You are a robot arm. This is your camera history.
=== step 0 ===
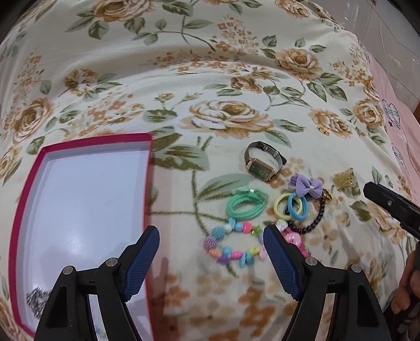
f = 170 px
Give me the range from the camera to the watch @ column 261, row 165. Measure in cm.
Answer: roughly 21.3 centimetres
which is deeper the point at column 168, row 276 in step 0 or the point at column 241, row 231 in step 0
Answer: the point at column 241, row 231 in step 0
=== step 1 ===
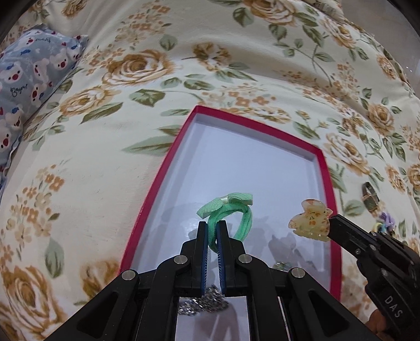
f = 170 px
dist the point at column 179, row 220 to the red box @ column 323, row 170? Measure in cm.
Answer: roughly 21.9 centimetres
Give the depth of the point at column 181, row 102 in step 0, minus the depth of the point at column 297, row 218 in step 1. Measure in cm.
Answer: 18.1 centimetres
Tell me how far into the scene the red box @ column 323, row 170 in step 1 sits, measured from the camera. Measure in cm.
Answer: roughly 22.0 centimetres
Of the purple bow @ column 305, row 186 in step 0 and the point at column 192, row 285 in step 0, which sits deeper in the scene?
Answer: the purple bow @ column 305, row 186 in step 0
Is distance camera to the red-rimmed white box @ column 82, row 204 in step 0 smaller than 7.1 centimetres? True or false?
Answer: false
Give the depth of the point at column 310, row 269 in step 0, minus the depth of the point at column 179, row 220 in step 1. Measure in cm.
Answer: -10.3 centimetres
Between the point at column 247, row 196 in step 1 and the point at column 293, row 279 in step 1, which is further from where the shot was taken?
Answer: the point at column 247, row 196 in step 1
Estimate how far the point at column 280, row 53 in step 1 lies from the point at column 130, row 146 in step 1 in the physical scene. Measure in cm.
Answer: roughly 45.0 centimetres
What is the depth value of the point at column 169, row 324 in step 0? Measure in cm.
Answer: roughly 10.5 centimetres
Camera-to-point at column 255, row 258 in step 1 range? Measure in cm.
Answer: roughly 7.6 centimetres
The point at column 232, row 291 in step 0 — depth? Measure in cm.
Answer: roughly 12.9 centimetres
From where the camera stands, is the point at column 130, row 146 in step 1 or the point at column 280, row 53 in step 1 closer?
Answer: the point at column 130, row 146 in step 1
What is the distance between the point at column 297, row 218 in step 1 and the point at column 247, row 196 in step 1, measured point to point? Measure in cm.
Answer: roughly 5.1 centimetres
